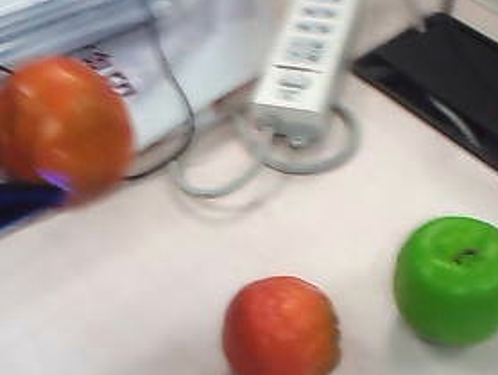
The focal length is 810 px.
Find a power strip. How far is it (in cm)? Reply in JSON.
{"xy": [294, 95], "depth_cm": 64.0}
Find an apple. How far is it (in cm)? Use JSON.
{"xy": [457, 280], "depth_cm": 48.7}
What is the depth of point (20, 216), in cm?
40.2
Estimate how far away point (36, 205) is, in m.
0.401
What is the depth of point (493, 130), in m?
0.639
